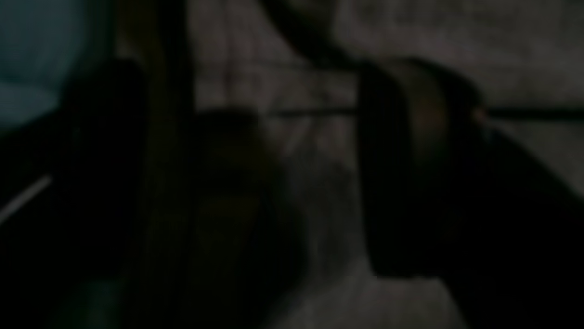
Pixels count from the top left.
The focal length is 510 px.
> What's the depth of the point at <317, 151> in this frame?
0.137 metres
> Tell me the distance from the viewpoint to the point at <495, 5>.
0.145 metres
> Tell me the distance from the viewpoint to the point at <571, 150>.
0.149 metres
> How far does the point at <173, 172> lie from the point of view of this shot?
0.133 metres
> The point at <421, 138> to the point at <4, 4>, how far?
0.122 metres
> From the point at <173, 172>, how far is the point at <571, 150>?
0.113 metres
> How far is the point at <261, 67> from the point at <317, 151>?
0.027 metres
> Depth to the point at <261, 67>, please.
0.132 metres
